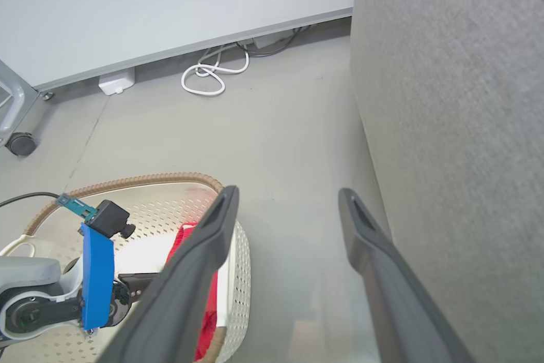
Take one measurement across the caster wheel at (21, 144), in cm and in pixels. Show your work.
Actual size: about 6.5 cm
Opposite edges: (14, 155), (29, 133)
Apparent size = sqrt((29 - 14)^2 + (155 - 133)^2) = 27 px
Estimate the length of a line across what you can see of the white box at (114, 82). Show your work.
Actual size: about 9.6 cm
Opposite edges: (99, 87), (134, 78)
Apparent size = sqrt((134 - 99)^2 + (87 - 78)^2) = 36 px
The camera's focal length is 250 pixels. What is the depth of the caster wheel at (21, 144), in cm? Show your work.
Depth = focal length * actual size / apparent size = 250 * 6.5 / 27 = 60.2 cm
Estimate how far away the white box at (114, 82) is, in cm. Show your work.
Depth = focal length * actual size / apparent size = 250 * 9.6 / 36 = 66.7 cm
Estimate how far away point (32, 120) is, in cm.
67.5
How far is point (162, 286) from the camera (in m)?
0.063
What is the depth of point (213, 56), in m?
0.695
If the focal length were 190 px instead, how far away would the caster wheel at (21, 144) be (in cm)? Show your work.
Depth = focal length * actual size / apparent size = 190 * 6.5 / 27 = 45.7 cm
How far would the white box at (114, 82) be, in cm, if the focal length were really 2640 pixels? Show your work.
Depth = focal length * actual size / apparent size = 2640 * 9.6 / 36 = 704.0 cm
